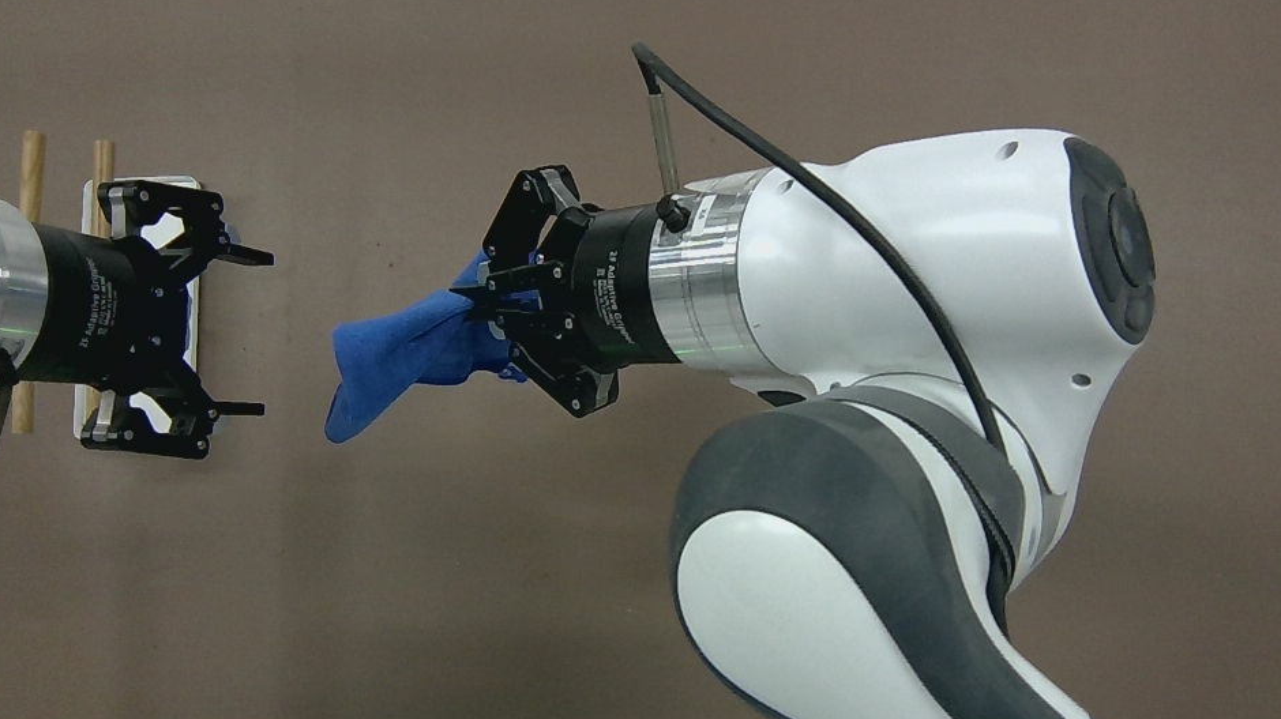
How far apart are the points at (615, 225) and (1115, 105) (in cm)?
65.3
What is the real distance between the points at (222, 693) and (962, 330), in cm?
77.5
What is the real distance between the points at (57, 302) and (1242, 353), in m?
0.896
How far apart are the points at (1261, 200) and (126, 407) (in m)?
0.929
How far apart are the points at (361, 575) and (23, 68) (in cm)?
58.0
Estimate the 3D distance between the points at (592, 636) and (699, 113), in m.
0.494
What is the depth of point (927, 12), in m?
0.883
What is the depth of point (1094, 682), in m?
0.833
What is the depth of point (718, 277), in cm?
36.2
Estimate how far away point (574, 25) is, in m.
0.881
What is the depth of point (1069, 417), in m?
0.320
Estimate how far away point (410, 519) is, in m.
0.842
